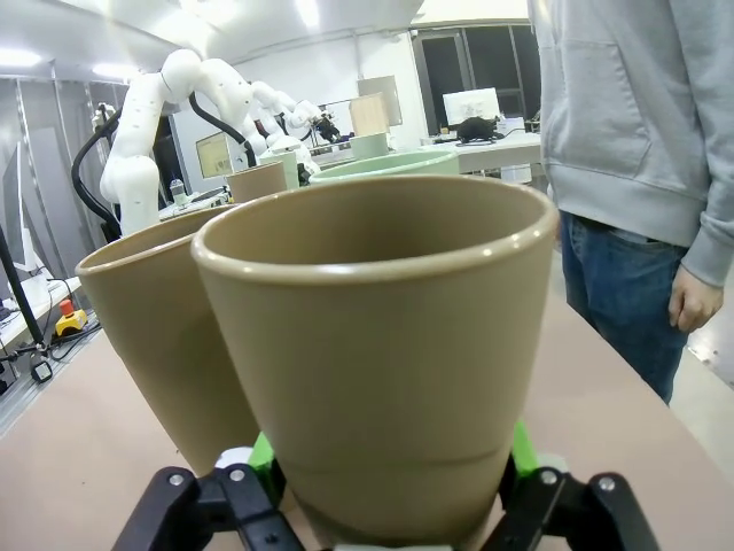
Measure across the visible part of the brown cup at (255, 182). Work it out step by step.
Real size ≈ 8.2 cm
Edge pixels: (231, 190), (285, 174)
Size in the image = √((285 − 231)² + (190 − 174)²) = 56 px
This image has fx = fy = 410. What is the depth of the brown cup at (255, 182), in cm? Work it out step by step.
Depth = focal length × real size ÷ size in the image = 410 × 8.2 ÷ 56 = 60.0 cm
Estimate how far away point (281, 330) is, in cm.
6.2
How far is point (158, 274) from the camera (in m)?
0.14
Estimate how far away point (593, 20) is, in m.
0.41
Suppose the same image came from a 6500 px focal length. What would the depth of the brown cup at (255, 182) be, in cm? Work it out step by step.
Depth = focal length × real size ÷ size in the image = 6500 × 8.2 ÷ 56 = 951.8 cm
